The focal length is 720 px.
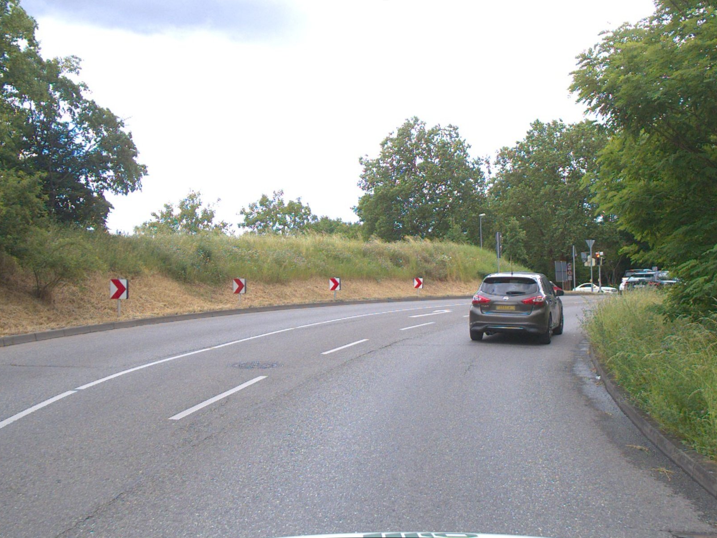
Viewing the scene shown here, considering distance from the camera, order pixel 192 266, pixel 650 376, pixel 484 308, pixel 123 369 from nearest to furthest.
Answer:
pixel 650 376
pixel 123 369
pixel 484 308
pixel 192 266

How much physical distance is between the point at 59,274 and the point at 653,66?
1569 centimetres

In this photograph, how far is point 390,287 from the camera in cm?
3871

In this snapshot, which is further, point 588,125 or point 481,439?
point 588,125

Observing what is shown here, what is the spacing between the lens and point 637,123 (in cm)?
957

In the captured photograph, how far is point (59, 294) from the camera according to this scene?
19759 mm

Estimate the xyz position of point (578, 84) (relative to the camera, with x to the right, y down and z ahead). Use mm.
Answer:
(2870, -2288, 9340)

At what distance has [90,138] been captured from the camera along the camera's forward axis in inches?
1077

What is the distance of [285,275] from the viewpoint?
106 ft

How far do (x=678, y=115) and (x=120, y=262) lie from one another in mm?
19150

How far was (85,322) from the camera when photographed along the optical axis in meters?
16.9

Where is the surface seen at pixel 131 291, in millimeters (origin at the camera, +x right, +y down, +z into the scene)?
(-7178, 668, 23125)

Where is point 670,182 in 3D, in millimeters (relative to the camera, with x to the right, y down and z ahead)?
(3757, -996, 8588)

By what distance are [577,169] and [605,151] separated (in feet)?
230

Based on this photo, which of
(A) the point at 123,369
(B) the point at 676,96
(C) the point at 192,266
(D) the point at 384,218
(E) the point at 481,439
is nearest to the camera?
(E) the point at 481,439

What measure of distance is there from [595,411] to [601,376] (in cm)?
279

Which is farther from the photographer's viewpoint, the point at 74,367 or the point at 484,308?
the point at 484,308

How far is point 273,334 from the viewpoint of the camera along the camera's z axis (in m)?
16.8

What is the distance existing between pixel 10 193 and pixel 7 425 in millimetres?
12639

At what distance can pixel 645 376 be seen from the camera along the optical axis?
700cm

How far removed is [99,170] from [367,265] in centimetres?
1690

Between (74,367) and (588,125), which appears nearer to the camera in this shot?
(588,125)

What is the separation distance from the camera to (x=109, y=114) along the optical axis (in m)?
26.9
